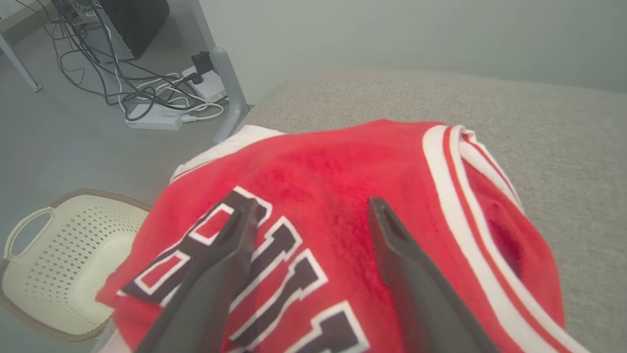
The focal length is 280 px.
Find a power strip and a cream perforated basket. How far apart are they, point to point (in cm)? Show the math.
Power strip: pixel (155, 121), depth: about 82.6 cm
Cream perforated basket: pixel (55, 263), depth: about 50.9 cm
Gap across the image: about 34.5 cm
Depth gap = 82.6 - 50.9 = 31.7 cm
Straight-line distance = sqrt(gap across the image^2 + depth gap^2) = sqrt(34.5^2 + 31.7^2) = 46.9 cm
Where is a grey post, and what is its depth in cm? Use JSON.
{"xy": [229, 78], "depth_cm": 67.0}
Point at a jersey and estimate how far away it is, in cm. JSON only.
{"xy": [352, 196], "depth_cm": 12.1}
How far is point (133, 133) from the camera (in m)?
0.837
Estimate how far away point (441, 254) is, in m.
0.097
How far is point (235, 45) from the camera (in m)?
0.607
